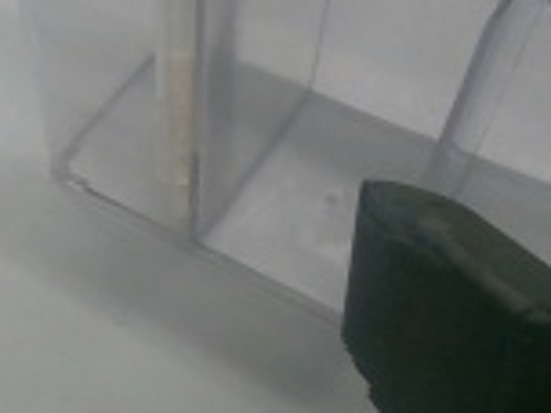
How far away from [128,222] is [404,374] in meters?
0.098

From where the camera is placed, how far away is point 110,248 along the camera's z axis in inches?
6.95

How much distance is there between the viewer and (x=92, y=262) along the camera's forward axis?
17.3 centimetres

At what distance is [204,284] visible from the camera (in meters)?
0.173

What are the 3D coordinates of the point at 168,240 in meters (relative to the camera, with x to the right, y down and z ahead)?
(-0.024, 0.008, 0.179)

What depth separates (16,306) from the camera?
164mm

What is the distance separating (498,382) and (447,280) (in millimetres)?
12

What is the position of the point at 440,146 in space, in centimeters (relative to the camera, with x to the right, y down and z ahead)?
(3.7, -1.4, 20.4)

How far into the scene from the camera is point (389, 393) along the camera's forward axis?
10.0cm

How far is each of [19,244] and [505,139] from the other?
0.115 m

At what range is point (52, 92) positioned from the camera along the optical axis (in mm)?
162

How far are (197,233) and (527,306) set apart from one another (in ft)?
0.339

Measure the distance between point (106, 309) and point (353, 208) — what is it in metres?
0.062

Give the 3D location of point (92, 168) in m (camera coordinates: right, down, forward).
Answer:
(-0.042, -0.009, 0.178)

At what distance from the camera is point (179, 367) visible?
0.161 meters

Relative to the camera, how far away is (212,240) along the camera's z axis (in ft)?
0.585

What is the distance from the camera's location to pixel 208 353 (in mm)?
164
